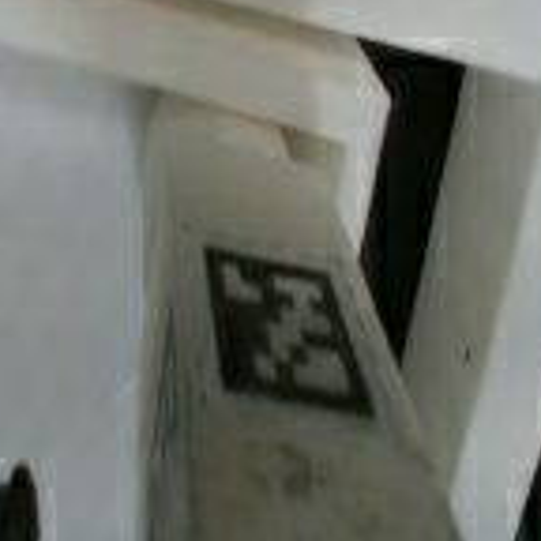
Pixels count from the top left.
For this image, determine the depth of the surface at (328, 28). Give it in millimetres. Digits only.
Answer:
104
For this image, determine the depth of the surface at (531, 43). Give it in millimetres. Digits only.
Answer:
112
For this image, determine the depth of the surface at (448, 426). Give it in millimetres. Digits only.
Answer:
142
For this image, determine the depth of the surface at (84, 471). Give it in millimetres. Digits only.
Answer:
151
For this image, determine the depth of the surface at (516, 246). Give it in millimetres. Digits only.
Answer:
124
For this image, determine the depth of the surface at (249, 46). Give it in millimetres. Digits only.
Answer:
103
